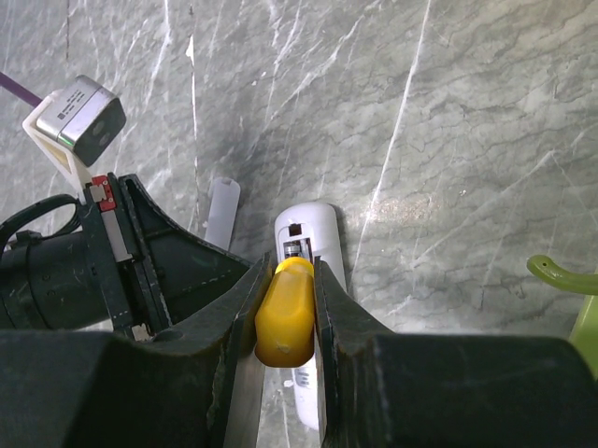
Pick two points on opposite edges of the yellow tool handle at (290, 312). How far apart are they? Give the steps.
Real span ≈ 1.4 cm
Edge pixels: (258, 312), (314, 312)
Apparent span = 314 - 258 = 56 px
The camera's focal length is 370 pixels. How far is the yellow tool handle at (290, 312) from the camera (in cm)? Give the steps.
Distance = focal length · real span / apparent span = 370 · 1.4 / 56 = 9.2 cm
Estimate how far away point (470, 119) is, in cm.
20.4
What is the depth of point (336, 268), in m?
0.233
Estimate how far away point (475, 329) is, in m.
0.197
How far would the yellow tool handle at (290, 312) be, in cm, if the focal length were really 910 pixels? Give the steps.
Distance = focal length · real span / apparent span = 910 · 1.4 / 56 = 22.8 cm
